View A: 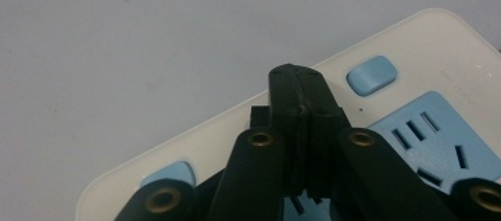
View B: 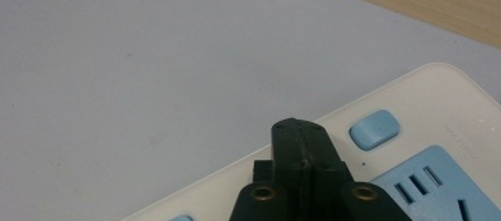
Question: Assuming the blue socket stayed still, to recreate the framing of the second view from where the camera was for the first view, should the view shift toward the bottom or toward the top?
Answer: toward the top

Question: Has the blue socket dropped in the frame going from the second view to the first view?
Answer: no

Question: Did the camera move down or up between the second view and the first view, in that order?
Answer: down

